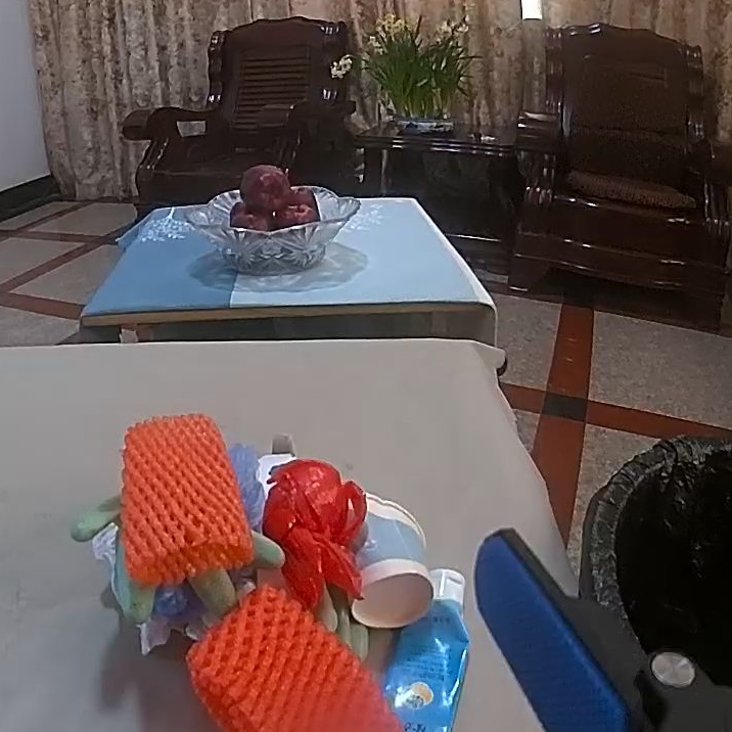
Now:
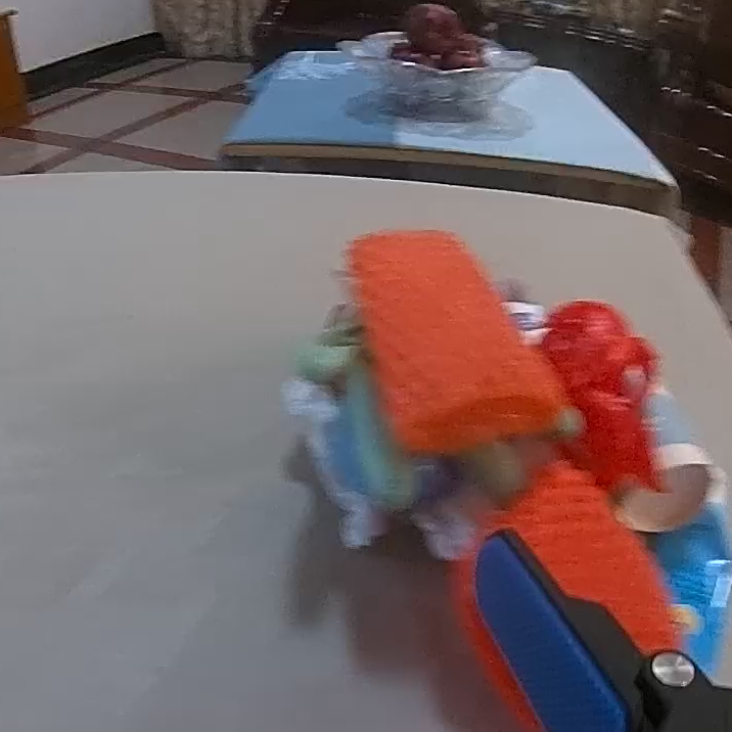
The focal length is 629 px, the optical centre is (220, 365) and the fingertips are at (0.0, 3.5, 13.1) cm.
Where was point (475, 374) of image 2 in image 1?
[181, 530]
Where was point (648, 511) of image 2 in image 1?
[376, 611]
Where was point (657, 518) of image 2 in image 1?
[394, 616]
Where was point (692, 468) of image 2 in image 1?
[403, 577]
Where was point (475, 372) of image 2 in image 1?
[181, 528]
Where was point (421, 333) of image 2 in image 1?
[153, 502]
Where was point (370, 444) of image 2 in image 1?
[125, 580]
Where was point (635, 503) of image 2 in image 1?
[360, 607]
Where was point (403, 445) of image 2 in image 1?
[135, 581]
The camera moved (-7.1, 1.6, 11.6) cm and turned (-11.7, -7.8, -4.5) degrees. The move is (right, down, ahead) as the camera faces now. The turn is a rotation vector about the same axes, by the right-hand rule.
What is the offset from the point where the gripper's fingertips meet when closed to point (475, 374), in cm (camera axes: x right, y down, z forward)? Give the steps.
In image 1: (181, 530)
Lens distortion: too large to triangulate
Depth ≈ 21.4 cm
Right of the camera ≈ 9.2 cm
Down from the camera ≈ 0.3 cm
Offset = (right, down, depth) − fingertips = (9.2, 0.3, 21.4) − (0.0, 3.5, 13.1) = (9.2, -3.2, 8.3) cm
Between the fingers? no
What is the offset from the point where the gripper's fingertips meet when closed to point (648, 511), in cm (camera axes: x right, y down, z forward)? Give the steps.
In image 1: (376, 611)
Lens distortion: too large to triangulate
Depth ≈ 24.6 cm
Right of the camera ≈ 20.6 cm
Down from the camera ≈ 7.0 cm
Offset = (right, down, depth) − fingertips = (20.6, 7.0, 24.6) − (0.0, 3.5, 13.1) = (20.6, 3.5, 11.5) cm
Between the fingers? no
